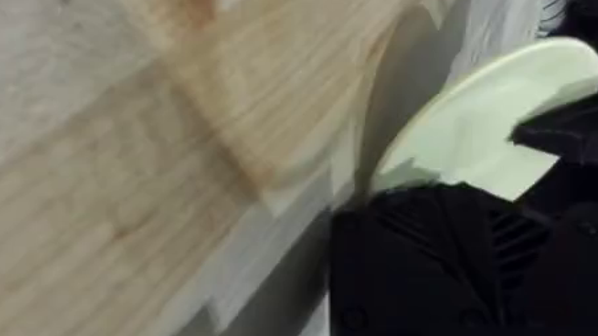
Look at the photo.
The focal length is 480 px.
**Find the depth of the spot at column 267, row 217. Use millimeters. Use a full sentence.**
The spot at column 267, row 217 has a depth from the camera of 126 mm.

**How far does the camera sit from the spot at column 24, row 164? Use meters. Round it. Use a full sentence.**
Along the camera's viewing axis, the spot at column 24, row 164 is 0.06 m out.

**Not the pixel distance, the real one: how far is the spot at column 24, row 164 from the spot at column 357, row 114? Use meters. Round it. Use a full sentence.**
A straight line from the spot at column 24, row 164 to the spot at column 357, row 114 would be 0.11 m long.

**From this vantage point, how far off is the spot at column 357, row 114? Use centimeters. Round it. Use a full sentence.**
The distance between the lens and the spot at column 357, row 114 is 16 cm.

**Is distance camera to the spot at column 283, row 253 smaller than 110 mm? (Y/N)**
N

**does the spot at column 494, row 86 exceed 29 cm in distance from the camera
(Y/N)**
N

